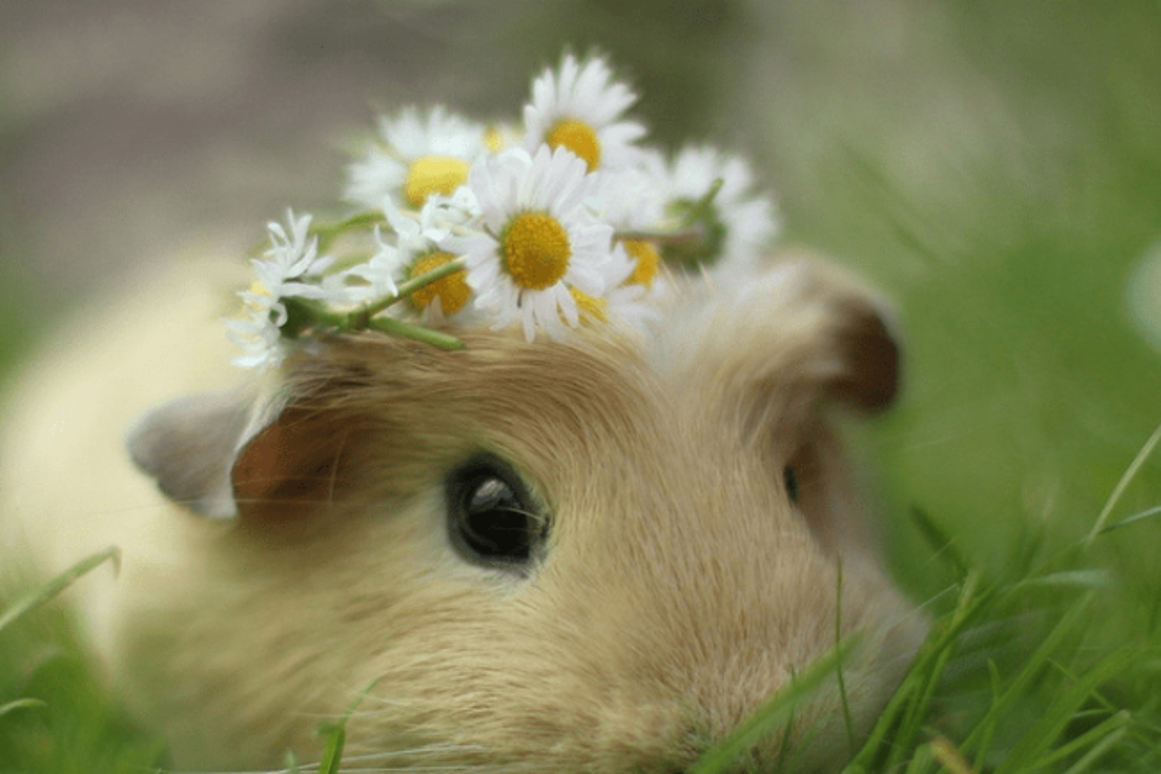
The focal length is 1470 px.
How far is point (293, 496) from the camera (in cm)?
18.4
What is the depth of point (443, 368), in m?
0.173
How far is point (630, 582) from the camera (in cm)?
16.3
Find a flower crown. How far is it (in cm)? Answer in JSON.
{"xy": [505, 227], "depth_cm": 16.3}
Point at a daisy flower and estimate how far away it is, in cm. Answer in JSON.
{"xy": [535, 239], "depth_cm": 16.3}
